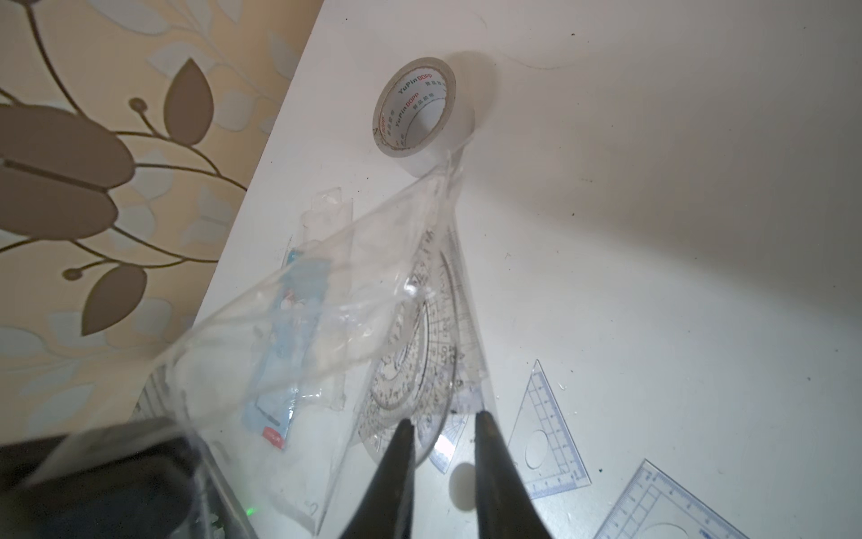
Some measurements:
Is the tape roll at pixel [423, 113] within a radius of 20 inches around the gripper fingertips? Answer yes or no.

yes

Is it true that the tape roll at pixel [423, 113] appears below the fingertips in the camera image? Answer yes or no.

no

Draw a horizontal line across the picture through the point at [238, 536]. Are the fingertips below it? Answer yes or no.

no

